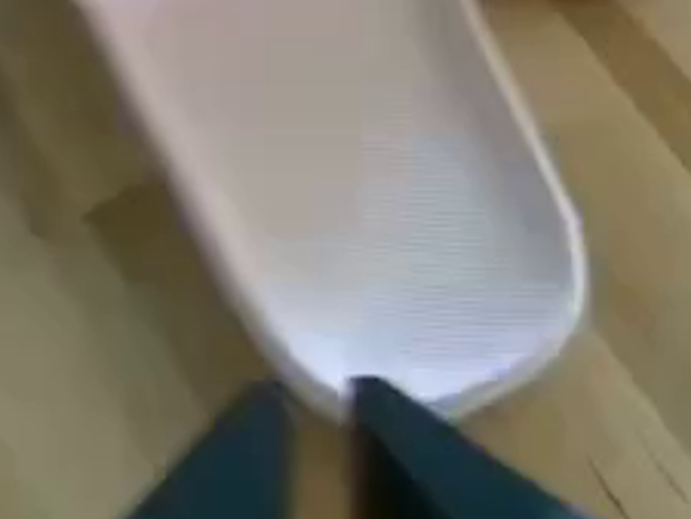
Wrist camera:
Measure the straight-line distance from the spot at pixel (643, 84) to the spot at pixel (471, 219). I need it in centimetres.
Roughly 6.5 cm
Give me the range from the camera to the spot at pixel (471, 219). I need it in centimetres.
Roughly 23.7 cm
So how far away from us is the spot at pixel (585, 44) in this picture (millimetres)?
Roughly 267 mm
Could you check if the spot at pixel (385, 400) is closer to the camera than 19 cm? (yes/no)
Yes
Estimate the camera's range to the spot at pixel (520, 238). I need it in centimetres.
Roughly 23.6 cm
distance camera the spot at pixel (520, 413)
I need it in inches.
Roughly 9.5 in
